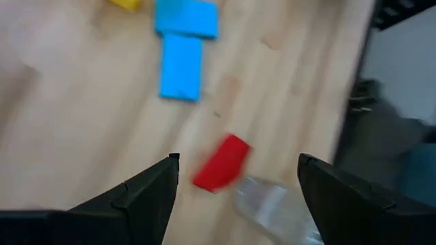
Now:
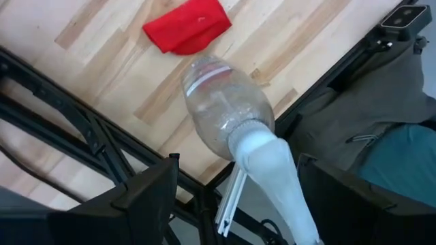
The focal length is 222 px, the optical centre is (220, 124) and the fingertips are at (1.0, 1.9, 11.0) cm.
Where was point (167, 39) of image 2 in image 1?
[212, 181]
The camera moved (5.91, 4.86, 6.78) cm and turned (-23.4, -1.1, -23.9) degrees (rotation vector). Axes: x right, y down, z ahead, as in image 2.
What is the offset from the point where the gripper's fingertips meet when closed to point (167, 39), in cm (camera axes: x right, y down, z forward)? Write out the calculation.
Match in image 1: (212, 181)
Lens distortion: small
With the camera's turn undone = (212, 181) rotated by (23.4, 1.1, 23.9) degrees = (213, 84)
Shift in x = 213 - 167 = 46 px
Pixels from centre = 213 - 220 = -7 px
Depth = (focal length * move right - pixels from centre * move ahead) / shift = (222 * 5.91 - (-7) * 6.78) / 46 = (1312.02 - (-47.46)) / 46 = 1359.48 / 46 = 29.6 cm
Right of the camera = (x - centre x) * depth / focal length = (167 - 220) * 29.6 / 222 = -7.1 cm
Down from the camera = (y - centre y) * depth / focal length = (39 - 124) * 29.6 / 222 = -11.3 cm
Offset = (right, down, depth) - fingertips = (-7.1, -11.3, 29.6) - (1.0, 1.9, 11.0) = (-8.1, -13.2, 18.6) cm
Between the fingers? no
